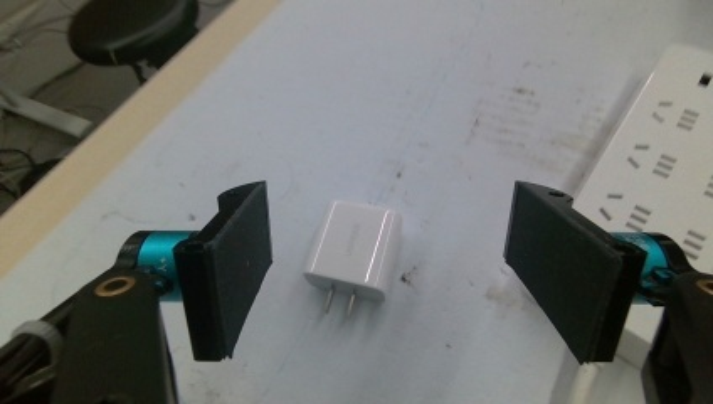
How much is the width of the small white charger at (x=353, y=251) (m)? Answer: Around 0.045 metres across.
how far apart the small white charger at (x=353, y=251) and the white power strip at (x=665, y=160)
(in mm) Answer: Best guess: 186 millimetres.
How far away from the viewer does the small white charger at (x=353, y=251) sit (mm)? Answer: 201 millimetres or so.
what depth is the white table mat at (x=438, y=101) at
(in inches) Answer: Depth: 11.4 inches.
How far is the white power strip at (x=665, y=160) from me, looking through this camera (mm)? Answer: I'd estimate 207 millimetres.
